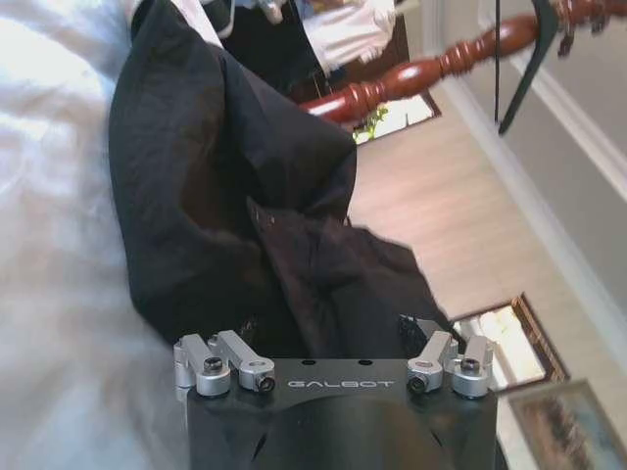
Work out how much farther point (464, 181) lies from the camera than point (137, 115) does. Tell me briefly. Roughly 396 centimeters.
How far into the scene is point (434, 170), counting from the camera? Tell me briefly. 436 centimeters.
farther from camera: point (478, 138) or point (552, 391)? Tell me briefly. Point (478, 138) is more distant.
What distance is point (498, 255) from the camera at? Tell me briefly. Somewhere near 372 centimeters.
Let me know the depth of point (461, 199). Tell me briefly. Maybe 410 centimeters.
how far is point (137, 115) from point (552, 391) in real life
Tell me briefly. I get 374 centimeters.
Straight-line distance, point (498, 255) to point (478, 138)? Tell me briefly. roughly 148 centimeters
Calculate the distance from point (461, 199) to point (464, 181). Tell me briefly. 23 centimeters or so.
